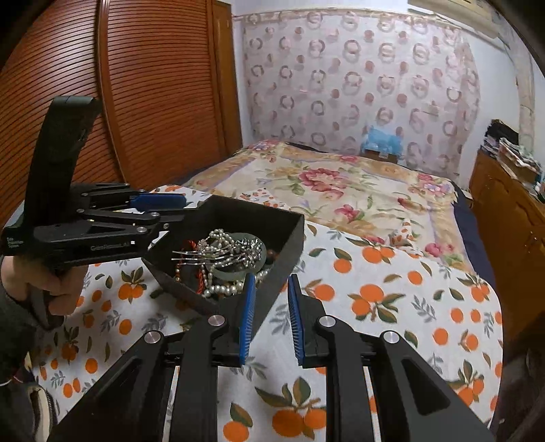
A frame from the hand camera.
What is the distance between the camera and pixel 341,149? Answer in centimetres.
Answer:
Looks like 187.1 cm.
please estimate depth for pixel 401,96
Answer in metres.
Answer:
Maybe 1.283 m.
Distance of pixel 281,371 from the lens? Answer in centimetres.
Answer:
Somewhere near 15.0 cm.
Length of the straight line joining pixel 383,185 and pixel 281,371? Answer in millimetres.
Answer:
approx 1057 mm
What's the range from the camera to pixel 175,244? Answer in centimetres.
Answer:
22.7 cm, roughly.
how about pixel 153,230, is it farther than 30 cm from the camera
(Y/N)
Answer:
N
